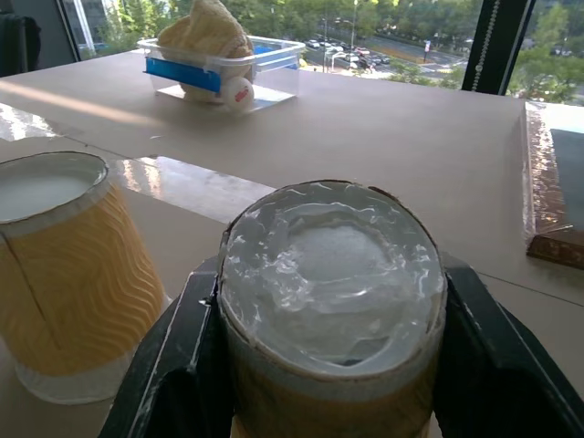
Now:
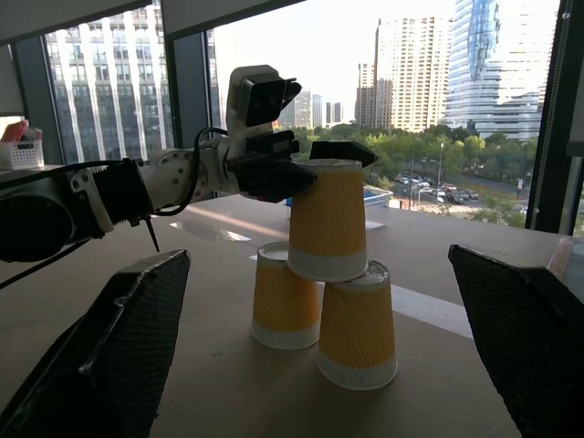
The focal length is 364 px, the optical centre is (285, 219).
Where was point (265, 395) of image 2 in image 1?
out of view
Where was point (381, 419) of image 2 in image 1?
out of view
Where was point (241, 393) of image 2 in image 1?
out of view
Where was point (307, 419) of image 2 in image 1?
out of view
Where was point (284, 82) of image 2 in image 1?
out of view
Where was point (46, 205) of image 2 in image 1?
out of view
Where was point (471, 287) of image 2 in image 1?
on the gripper
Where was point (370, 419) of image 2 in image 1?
out of view
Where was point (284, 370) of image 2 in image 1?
out of view
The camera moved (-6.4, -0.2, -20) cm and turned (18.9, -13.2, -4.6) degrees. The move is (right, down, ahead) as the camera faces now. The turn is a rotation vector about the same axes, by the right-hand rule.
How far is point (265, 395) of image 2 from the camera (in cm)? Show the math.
In image 1: out of view, so can't triangulate
Depth by eye ≈ 27.1 cm
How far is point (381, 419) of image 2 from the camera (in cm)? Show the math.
In image 1: out of view, so can't triangulate
Depth by eye ≈ 24.3 cm
